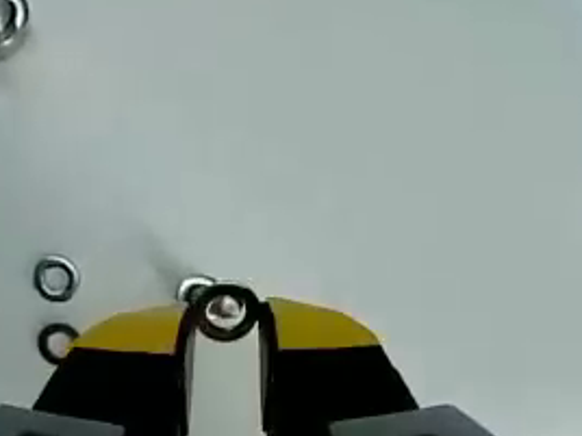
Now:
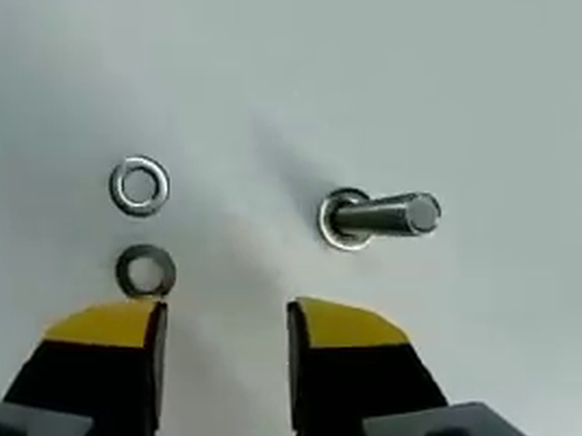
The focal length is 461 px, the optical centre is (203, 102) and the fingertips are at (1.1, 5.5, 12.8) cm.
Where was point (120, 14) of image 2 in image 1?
[47, 137]
